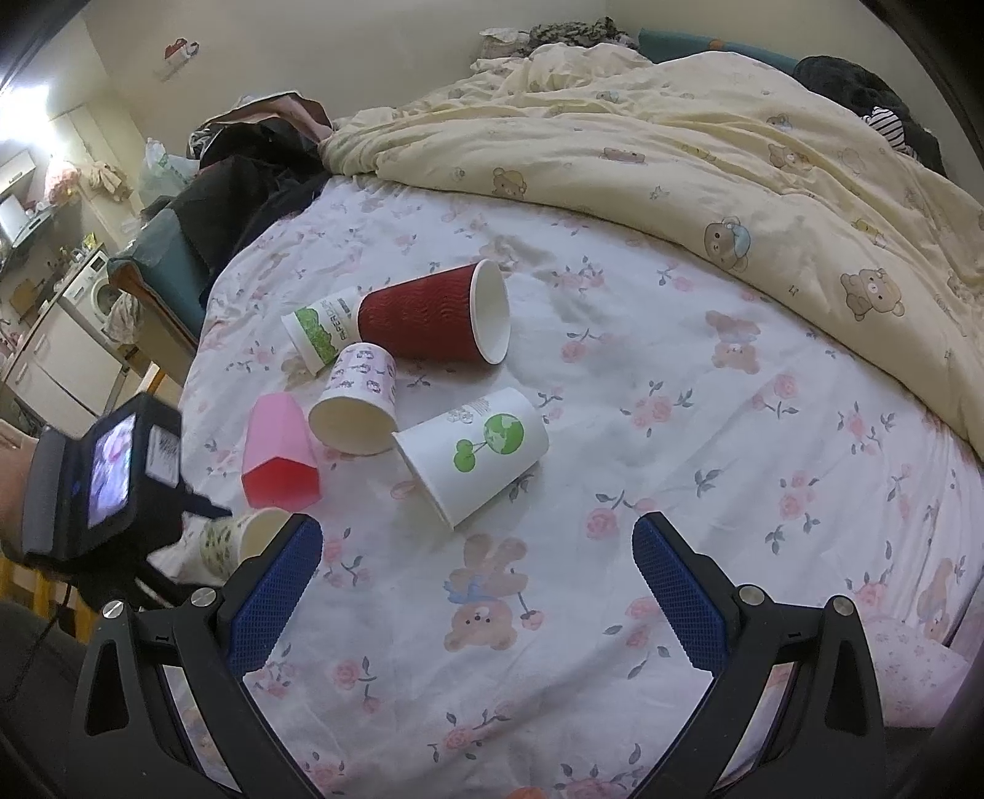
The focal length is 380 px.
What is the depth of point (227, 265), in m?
0.573
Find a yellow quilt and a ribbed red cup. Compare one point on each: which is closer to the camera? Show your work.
Yellow quilt: pixel (712, 153), depth: about 33.8 cm
Ribbed red cup: pixel (452, 314), depth: about 27.5 cm
Depths: 27.5 < 33.8
Closer: ribbed red cup
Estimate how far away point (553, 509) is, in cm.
23.8
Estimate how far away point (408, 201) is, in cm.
55.0
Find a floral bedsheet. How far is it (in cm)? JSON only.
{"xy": [681, 392], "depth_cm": 25.0}
